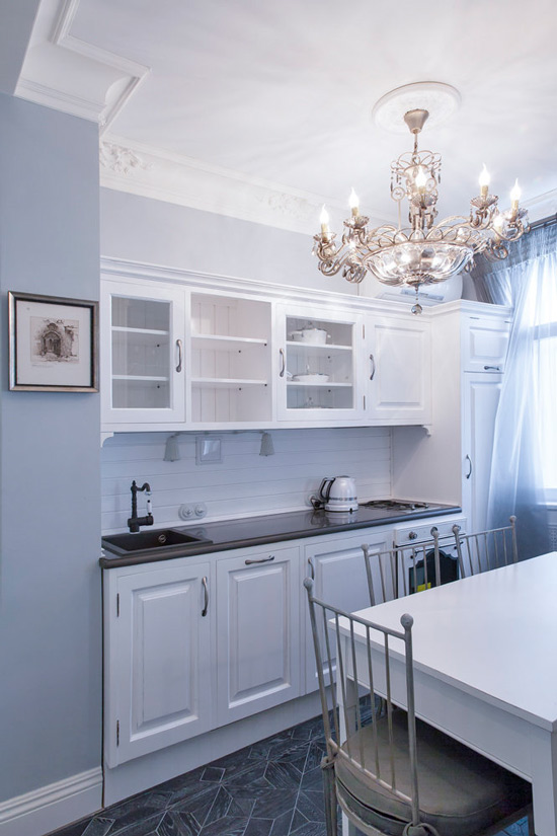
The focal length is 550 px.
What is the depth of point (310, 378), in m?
3.14
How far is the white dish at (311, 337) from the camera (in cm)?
313.5
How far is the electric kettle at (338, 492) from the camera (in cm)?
327.5
